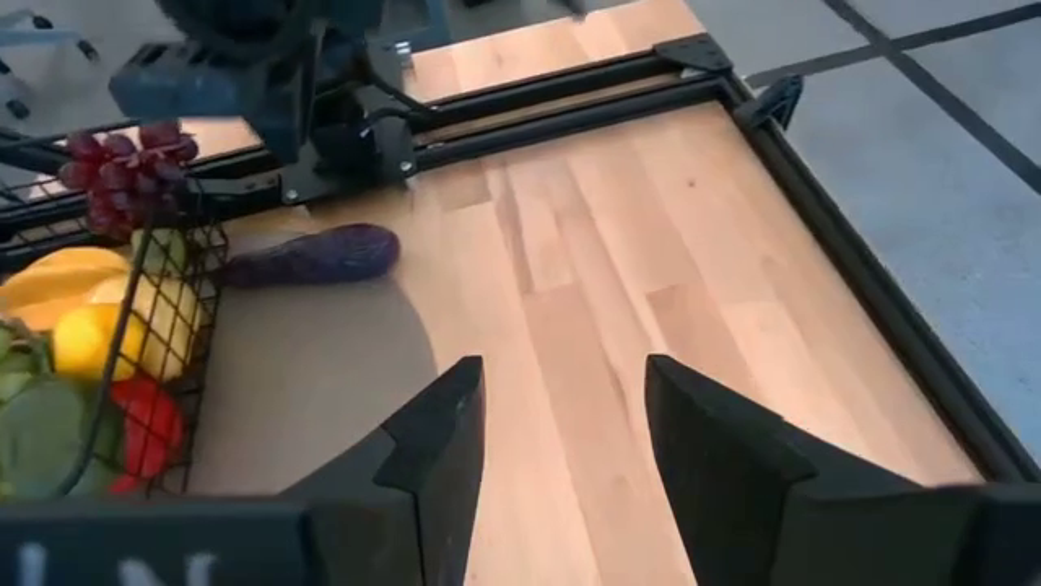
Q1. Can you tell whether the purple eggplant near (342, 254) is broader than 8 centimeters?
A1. no

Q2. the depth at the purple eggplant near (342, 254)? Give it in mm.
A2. Depth: 426 millimeters.

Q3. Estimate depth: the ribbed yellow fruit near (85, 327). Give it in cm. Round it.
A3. Roughly 30 centimeters.

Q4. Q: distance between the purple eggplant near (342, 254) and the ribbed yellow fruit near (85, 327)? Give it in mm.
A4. ~173 millimeters

